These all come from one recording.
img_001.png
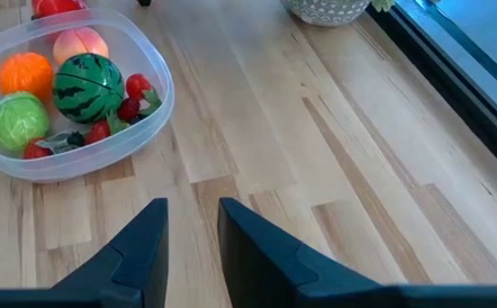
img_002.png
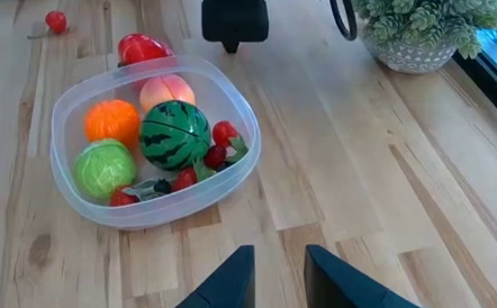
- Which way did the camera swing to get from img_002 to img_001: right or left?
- right
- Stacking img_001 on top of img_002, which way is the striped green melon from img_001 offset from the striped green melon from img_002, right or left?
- left
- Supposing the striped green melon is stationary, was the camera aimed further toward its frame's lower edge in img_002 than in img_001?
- no
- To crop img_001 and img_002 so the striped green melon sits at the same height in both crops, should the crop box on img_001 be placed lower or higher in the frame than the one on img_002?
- higher
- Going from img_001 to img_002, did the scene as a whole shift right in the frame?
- yes
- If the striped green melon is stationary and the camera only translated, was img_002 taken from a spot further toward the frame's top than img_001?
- yes
